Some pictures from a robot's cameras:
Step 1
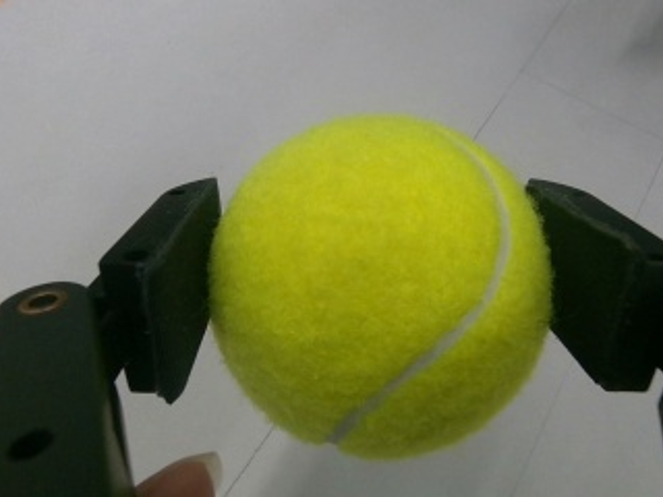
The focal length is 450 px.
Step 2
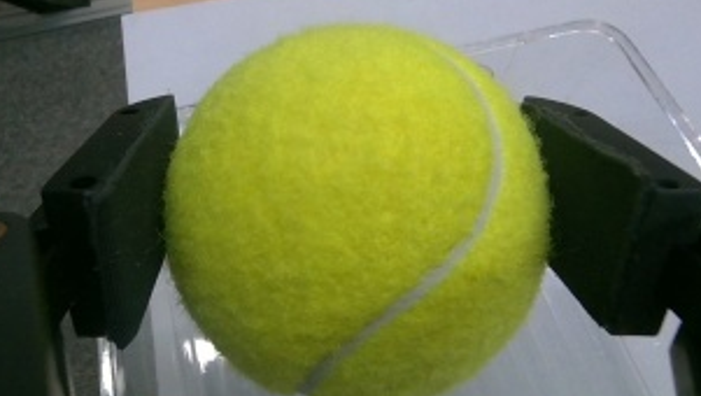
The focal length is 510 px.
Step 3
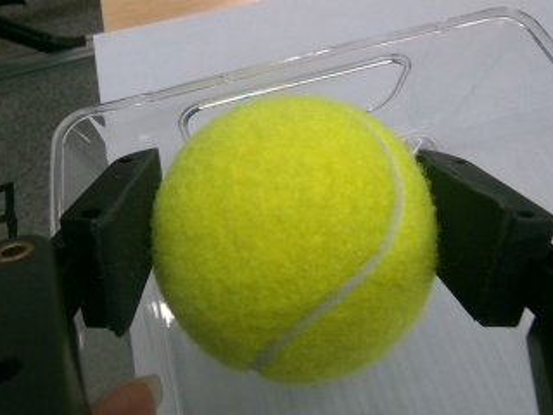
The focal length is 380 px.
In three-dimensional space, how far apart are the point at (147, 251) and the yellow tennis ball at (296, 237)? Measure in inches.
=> Best guess: 1.6 inches.
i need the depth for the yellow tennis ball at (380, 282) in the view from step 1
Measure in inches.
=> The camera is 3.1 inches from the yellow tennis ball at (380, 282) in the view from step 1.
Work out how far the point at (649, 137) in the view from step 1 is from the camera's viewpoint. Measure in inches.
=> 9.9 inches, roughly.
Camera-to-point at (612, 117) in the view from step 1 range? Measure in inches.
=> Around 10.1 inches.
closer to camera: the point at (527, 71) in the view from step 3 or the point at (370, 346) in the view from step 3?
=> I'd say the point at (370, 346) in the view from step 3.
